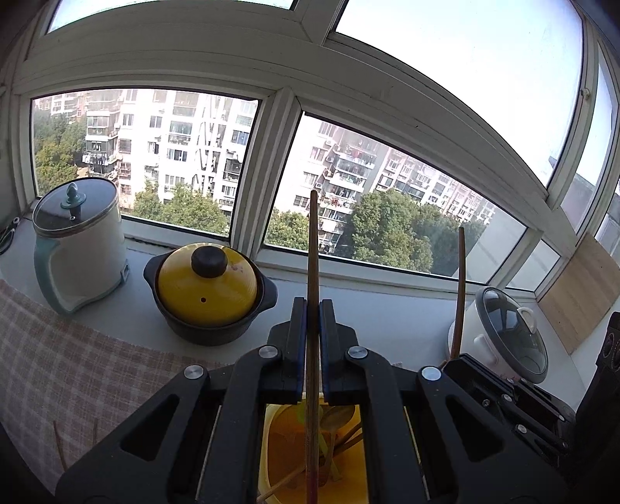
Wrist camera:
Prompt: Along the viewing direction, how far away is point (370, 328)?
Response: Around 450mm.

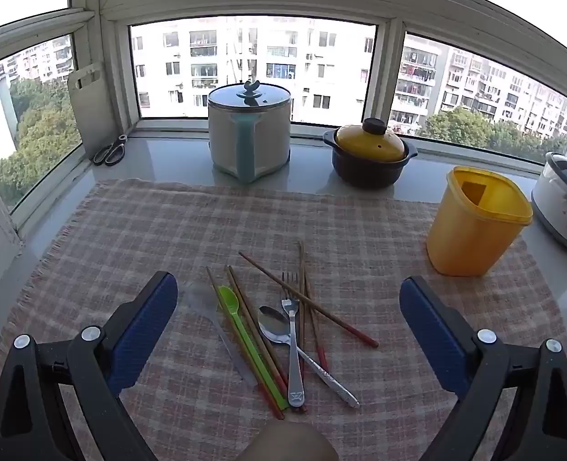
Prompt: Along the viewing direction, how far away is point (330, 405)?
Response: Around 262mm.

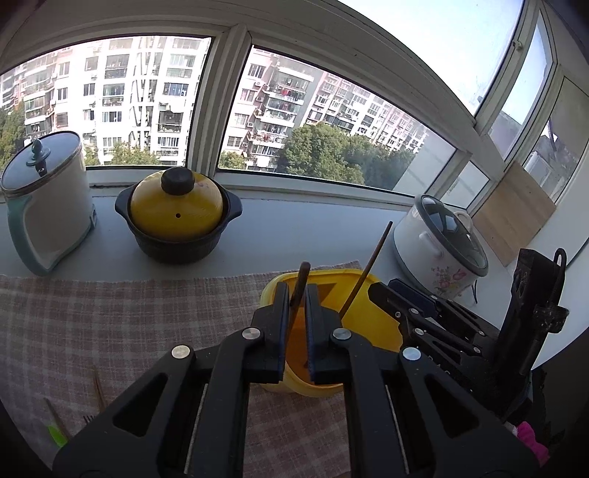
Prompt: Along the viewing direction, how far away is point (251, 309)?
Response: Around 311mm.

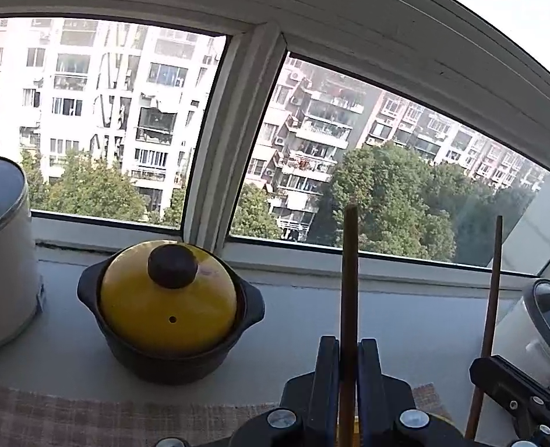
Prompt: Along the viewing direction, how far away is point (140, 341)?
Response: Around 299mm.

